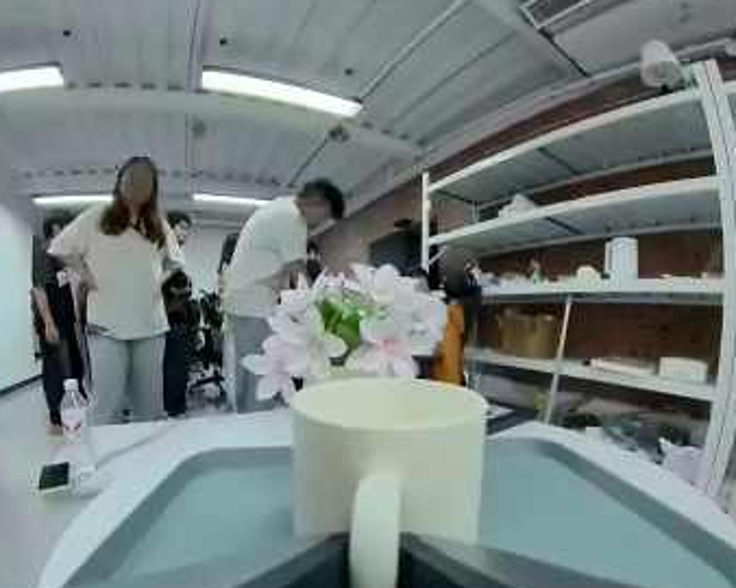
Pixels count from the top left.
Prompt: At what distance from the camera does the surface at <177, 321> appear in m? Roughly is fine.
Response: 2.6m

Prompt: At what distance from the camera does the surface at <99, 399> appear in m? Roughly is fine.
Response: 1.3m

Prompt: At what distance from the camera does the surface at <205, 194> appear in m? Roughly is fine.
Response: 4.9m

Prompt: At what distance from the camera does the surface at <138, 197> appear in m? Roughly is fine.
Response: 1.6m

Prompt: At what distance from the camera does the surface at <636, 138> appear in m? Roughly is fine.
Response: 1.6m

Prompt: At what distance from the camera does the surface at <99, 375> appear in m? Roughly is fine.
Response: 1.3m

